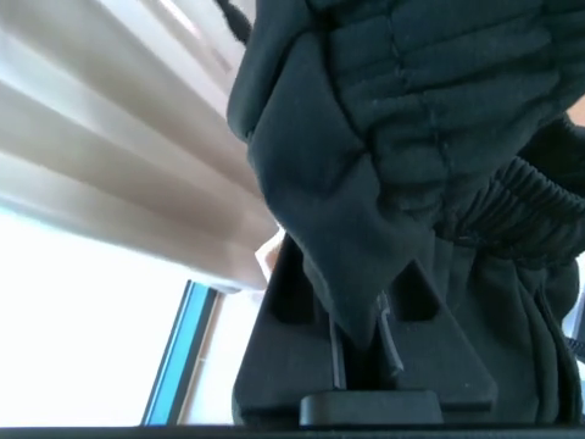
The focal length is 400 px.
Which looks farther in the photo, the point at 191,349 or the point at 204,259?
the point at 191,349

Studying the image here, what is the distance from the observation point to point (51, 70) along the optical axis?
70.5 centimetres

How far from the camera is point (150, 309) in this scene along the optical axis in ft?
4.315

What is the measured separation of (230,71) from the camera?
95.1cm

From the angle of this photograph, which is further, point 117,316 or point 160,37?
point 117,316

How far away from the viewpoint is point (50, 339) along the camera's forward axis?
1064 mm

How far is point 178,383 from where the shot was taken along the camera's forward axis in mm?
1379

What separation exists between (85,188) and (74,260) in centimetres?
34.5

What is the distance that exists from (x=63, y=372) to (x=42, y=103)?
2.577ft

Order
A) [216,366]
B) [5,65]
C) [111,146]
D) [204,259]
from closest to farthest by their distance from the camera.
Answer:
[5,65]
[111,146]
[204,259]
[216,366]

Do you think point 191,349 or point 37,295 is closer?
point 37,295

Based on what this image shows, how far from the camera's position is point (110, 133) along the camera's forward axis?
2.655ft

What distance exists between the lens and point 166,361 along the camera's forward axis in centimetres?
142.4

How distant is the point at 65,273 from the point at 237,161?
1.721ft

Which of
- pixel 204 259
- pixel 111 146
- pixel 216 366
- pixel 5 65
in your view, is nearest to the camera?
pixel 5 65

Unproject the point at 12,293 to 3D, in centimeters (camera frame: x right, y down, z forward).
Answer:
(-64.7, 17.1, 94.2)

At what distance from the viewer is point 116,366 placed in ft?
4.191

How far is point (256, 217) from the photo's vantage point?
4.114 feet

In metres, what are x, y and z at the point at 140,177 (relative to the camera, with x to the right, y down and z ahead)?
(-0.330, -0.092, 0.882)

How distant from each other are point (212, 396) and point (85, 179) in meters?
0.902

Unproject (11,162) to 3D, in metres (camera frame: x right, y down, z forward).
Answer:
(-0.482, -0.098, 0.700)

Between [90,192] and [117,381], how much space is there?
0.782 metres

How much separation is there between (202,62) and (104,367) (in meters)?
0.955
